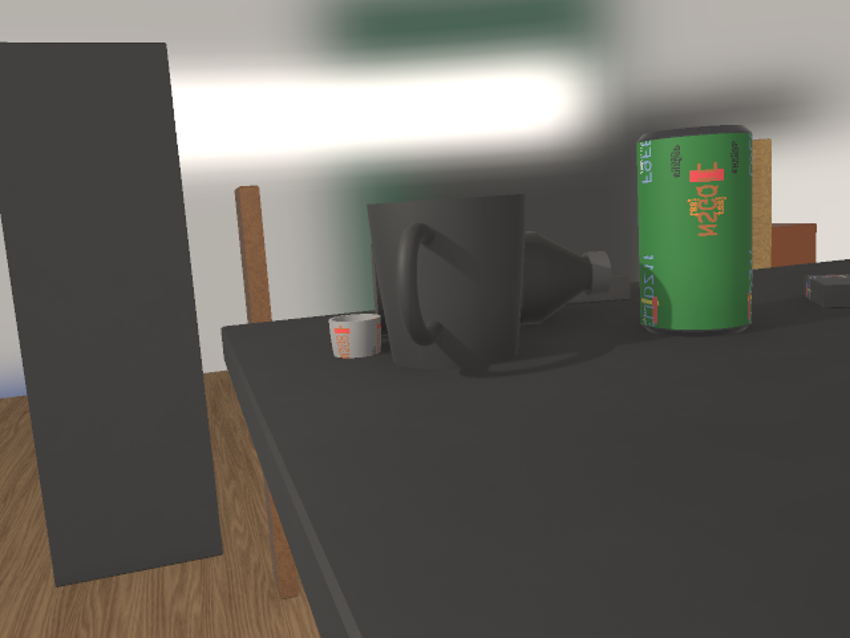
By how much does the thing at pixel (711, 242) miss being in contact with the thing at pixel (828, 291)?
3.1 in
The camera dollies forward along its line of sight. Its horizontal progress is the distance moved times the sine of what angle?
81 degrees
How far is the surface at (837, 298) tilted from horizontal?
90 degrees
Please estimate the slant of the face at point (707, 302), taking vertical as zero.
0 degrees
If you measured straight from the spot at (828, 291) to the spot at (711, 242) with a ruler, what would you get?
5.4 in
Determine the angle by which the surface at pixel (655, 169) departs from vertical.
0 degrees
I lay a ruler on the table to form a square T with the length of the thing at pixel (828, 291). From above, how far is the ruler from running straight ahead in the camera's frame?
75 degrees
